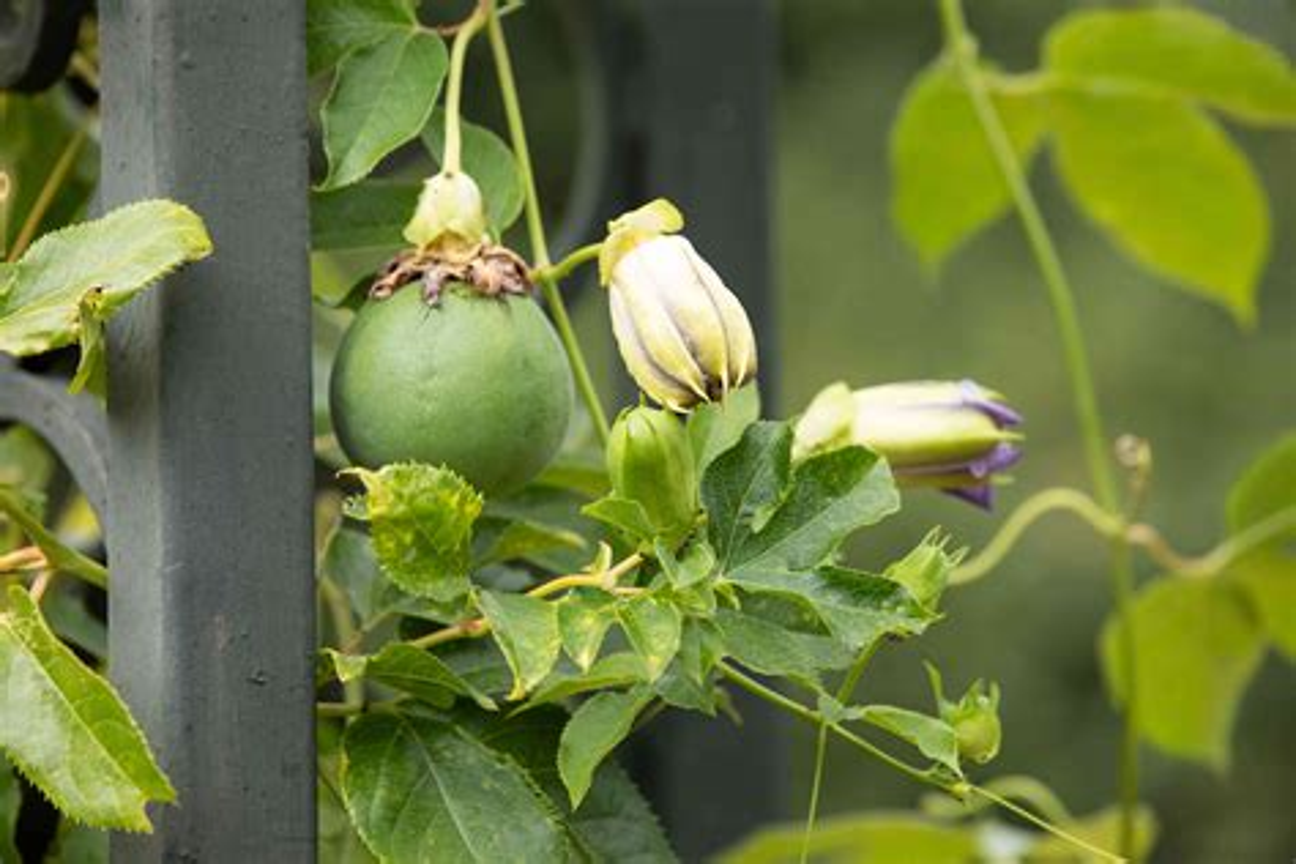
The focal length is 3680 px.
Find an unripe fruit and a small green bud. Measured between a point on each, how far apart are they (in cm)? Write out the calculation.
Unripe fruit: at (452, 386), depth ~ 75.3 cm
Small green bud: at (654, 468), depth ~ 72.0 cm
Offset across the image ~ 4.5 cm
Depth offset = 75.3 - 72.0 = 3.3 cm
Total distance = sqrt(offset across the image**2 + depth offset**2) = sqrt(4.5**2 + 3.3**2) = 5.6 cm
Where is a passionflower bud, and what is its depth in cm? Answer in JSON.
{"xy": [920, 433], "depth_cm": 83.6}
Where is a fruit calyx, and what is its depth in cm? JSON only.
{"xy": [455, 269], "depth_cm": 76.5}
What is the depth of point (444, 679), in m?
0.75
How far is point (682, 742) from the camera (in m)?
1.15
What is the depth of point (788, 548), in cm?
72.9
